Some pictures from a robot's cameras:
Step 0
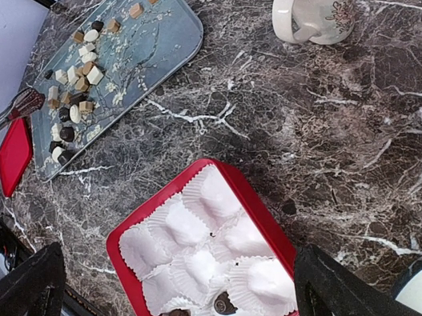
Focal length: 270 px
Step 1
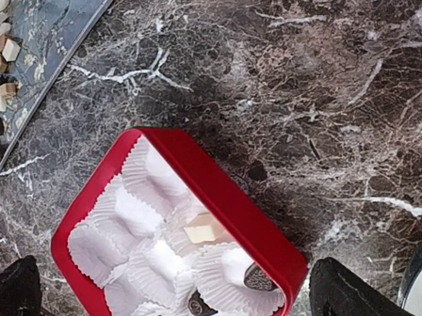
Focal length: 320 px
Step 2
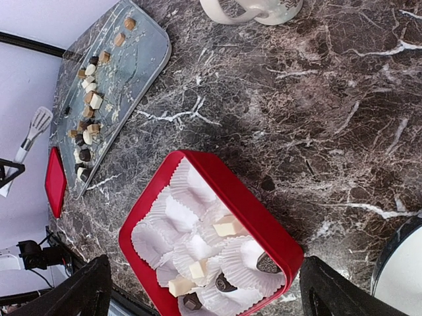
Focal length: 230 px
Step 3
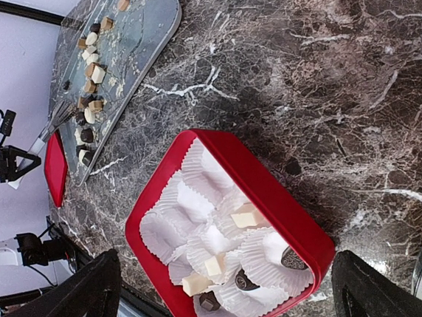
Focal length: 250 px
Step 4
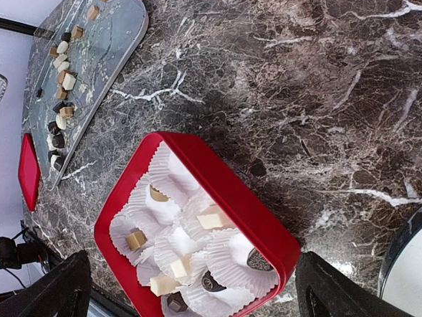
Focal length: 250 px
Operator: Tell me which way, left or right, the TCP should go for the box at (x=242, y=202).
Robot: right
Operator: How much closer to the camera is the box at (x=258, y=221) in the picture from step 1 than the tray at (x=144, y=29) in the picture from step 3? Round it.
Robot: 6 inches
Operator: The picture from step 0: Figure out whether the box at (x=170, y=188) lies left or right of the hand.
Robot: left
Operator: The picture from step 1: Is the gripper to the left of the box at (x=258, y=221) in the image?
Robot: yes
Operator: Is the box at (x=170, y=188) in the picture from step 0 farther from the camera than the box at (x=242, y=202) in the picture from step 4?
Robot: yes
